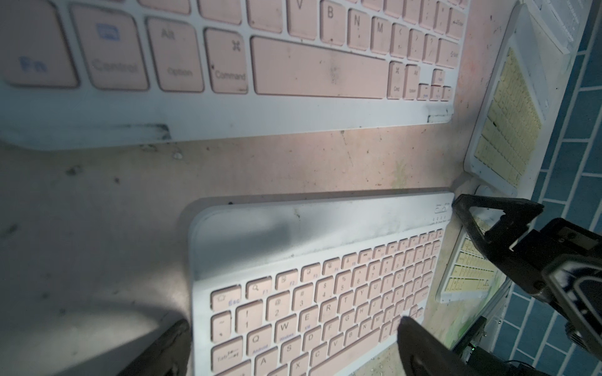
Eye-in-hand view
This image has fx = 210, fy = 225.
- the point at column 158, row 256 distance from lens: 0.08 m
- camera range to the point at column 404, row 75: 0.13 m
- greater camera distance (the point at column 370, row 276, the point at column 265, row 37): the point at column 370, row 276
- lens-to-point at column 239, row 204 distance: 0.09 m
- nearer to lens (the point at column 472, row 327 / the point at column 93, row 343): the point at column 93, row 343
